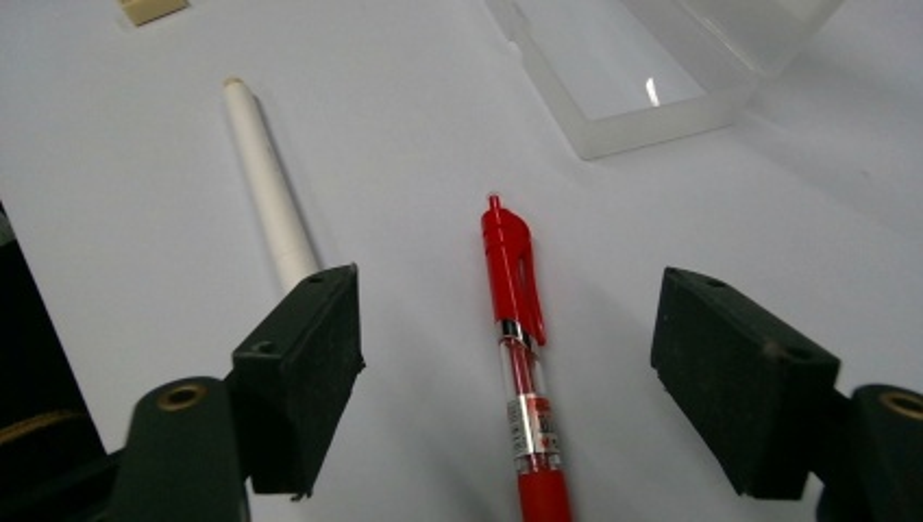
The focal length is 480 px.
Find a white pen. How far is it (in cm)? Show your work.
Location: (268, 185)
Endpoints: (249, 188), (286, 175)
Span in the image = √((286 - 249)² + (188 - 175)²) = 39 px
Physical span ≈ 1.5 cm
Depth = focal length × physical span / span in the image = 480 × 1.5 / 39 = 18.5 cm
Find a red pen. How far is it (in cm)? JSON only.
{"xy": [519, 327], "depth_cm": 14.1}
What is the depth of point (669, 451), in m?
0.126
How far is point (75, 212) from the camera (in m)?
0.196
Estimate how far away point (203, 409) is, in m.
0.060
